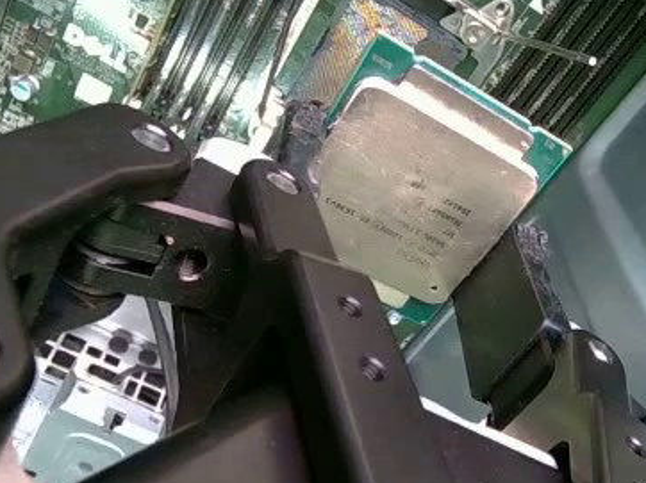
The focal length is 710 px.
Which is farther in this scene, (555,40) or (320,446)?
(555,40)

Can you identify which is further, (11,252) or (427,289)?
(427,289)

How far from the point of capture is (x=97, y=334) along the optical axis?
15.29 inches

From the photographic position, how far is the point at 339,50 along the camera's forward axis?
279 millimetres

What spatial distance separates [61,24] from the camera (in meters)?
0.288

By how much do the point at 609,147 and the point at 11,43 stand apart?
245mm

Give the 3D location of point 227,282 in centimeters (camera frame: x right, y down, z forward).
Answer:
(-1.5, 0.7, 11.2)

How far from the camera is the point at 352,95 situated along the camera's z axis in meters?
0.133

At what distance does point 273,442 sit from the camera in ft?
0.242

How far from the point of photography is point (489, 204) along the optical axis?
0.471 ft

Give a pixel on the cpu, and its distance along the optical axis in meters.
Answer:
(432, 189), 0.143 meters

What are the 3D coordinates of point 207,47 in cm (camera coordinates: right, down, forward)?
(-4.5, -7.6, 28.5)

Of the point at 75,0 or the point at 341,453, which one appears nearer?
the point at 341,453

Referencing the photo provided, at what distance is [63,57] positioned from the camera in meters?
0.295

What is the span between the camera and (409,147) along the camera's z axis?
0.138 m

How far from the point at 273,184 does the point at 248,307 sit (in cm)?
2.4

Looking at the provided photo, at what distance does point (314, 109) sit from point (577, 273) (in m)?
0.153

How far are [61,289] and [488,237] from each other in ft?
0.284
